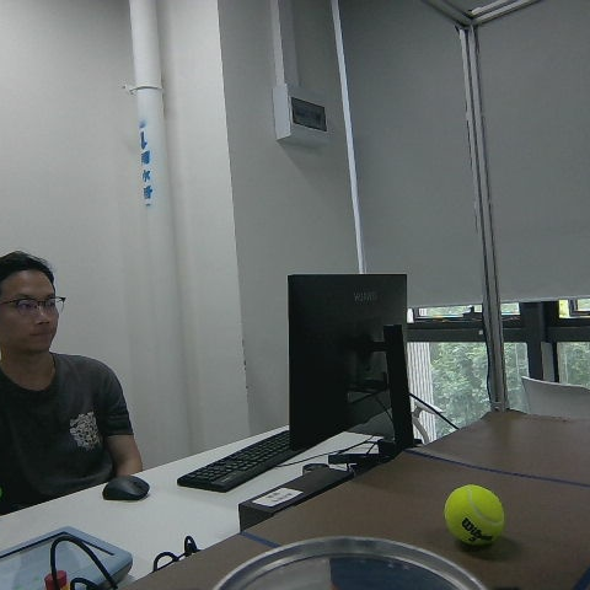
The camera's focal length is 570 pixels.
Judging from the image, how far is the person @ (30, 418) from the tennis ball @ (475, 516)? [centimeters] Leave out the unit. 120.3
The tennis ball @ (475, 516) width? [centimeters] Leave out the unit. 6.8
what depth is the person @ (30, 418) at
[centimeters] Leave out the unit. 145.3
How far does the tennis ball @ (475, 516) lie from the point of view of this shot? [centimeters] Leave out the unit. 65.2
